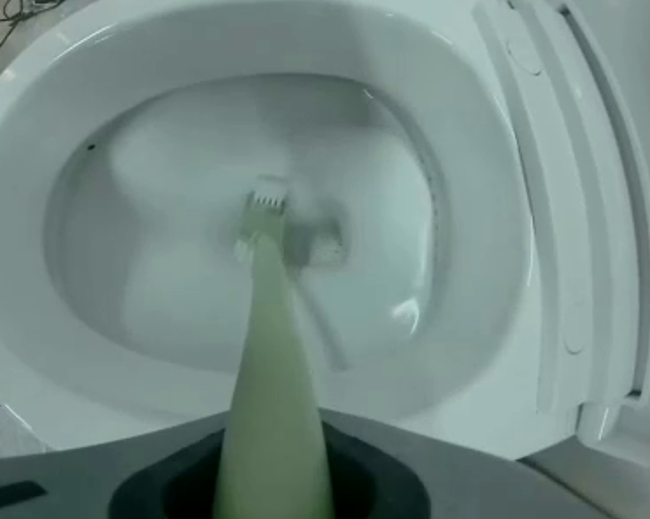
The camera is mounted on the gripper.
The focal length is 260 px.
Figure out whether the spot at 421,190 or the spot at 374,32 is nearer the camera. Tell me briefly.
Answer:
Going with the spot at 374,32.
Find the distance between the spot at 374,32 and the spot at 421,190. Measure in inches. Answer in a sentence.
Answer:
They're about 6.2 inches apart.
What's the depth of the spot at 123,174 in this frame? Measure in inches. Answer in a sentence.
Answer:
That's 8.7 inches.
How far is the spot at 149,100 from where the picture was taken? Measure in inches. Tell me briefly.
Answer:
Maybe 7.5 inches.
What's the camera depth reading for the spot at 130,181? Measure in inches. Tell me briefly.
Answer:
About 8.9 inches from the camera.
